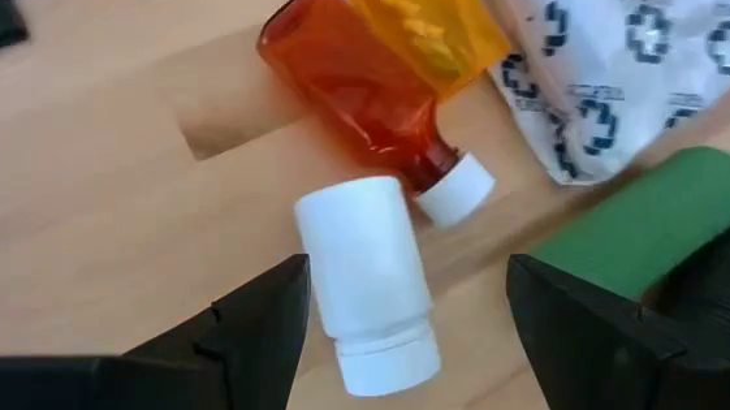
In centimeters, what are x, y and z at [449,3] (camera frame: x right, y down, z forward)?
(3.3, -8.0, 16.5)

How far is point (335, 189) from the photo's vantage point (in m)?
0.15

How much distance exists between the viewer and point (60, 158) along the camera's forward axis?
163 millimetres

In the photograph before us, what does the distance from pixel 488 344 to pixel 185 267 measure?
0.13 metres

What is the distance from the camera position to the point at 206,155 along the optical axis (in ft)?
0.56

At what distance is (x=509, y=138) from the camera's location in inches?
7.57

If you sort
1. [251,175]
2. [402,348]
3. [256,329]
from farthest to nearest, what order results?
[251,175] → [402,348] → [256,329]

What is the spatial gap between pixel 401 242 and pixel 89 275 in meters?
0.12

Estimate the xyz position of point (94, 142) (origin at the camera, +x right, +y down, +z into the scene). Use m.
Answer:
(-0.107, -0.025, 0.166)

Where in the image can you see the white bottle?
(367, 281)

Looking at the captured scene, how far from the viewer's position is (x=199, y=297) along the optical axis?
6.44 inches

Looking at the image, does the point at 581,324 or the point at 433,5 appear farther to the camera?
the point at 433,5

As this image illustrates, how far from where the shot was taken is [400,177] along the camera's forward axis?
175 mm

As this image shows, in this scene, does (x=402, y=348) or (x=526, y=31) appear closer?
(x=402, y=348)

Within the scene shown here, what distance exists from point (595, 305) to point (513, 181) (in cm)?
12.1

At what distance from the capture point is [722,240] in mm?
182

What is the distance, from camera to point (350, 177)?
0.18 metres

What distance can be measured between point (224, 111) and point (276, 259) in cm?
6.5
